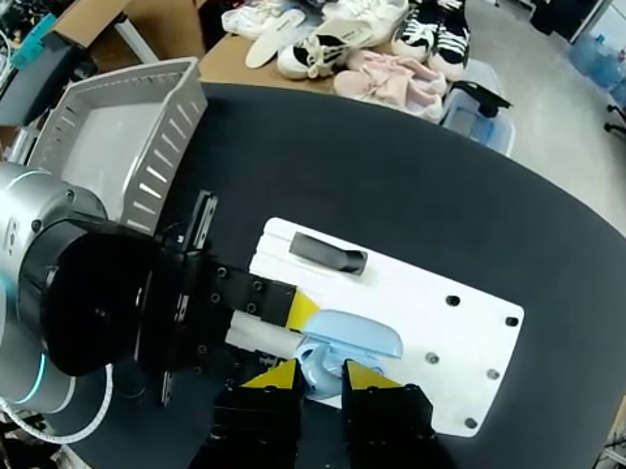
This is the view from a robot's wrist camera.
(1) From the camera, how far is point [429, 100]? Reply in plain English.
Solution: I'd say 48.5 centimeters.
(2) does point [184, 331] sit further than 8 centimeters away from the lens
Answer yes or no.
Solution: yes
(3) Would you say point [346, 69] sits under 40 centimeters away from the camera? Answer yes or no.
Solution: no
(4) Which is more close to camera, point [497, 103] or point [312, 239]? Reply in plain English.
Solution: Point [312, 239].
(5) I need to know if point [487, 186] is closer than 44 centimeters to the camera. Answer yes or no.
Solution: yes
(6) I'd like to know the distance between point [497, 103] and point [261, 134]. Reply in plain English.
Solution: 111.3 centimeters or so.
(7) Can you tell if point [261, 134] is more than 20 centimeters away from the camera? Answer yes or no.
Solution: yes
